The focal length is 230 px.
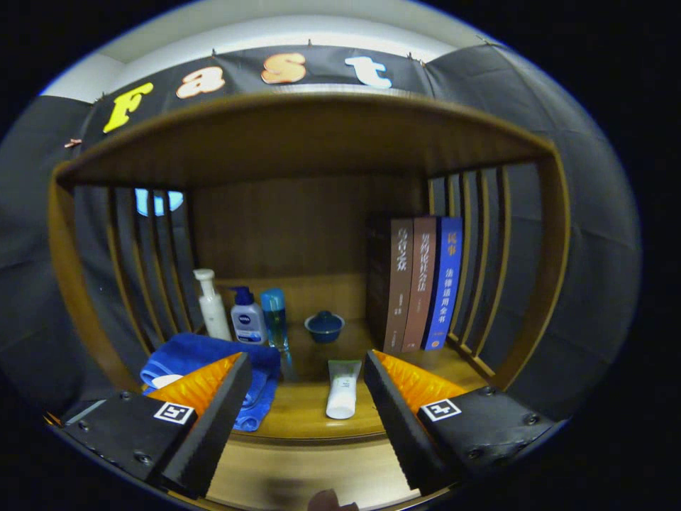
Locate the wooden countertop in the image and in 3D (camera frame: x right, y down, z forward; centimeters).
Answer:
[303, 419], at (-3.9, 24.3, 22.6)

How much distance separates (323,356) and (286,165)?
1.244 feet

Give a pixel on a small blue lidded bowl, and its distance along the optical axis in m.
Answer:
(325, 326), 0.406 m

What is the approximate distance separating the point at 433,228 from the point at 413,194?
0.194m

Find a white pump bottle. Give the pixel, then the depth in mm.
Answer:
(211, 305), 349 mm

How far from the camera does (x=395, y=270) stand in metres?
0.344

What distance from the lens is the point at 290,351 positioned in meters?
0.392

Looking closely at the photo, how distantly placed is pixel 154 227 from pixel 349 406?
43.1cm

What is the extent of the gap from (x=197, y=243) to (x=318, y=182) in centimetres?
30.7

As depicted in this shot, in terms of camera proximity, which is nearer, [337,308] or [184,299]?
[184,299]

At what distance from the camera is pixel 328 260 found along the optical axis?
1.621 feet

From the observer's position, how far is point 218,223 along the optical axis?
1.462 feet

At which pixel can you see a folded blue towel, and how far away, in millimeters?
[194,348], 266 millimeters

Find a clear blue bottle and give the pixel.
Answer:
(274,316)

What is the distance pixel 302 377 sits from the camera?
318mm

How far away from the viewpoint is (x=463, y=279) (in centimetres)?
37.6

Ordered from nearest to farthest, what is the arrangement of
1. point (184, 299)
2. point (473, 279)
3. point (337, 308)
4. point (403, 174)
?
point (473, 279) < point (184, 299) < point (403, 174) < point (337, 308)

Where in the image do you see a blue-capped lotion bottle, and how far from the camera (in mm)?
[247,316], 385 mm

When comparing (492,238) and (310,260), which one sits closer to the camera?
(310,260)

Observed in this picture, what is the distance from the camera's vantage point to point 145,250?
28.5 centimetres

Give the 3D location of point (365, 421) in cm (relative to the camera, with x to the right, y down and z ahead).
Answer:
(4.3, 24.0, 22.3)

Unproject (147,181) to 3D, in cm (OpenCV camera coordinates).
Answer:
(-28.7, -13.8, 24.5)

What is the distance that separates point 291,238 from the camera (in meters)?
0.475
